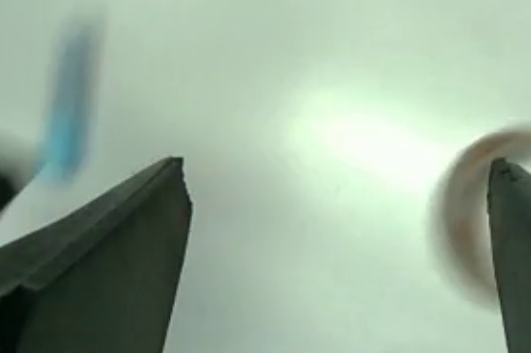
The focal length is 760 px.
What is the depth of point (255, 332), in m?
0.429
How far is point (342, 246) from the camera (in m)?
0.421
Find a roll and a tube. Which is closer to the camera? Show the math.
Roll: at (466, 206), depth ≈ 39.6 cm
Tube: at (71, 96), depth ≈ 51.4 cm
Compare the depths: 39.6 < 51.4
Answer: roll
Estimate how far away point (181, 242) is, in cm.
14.2
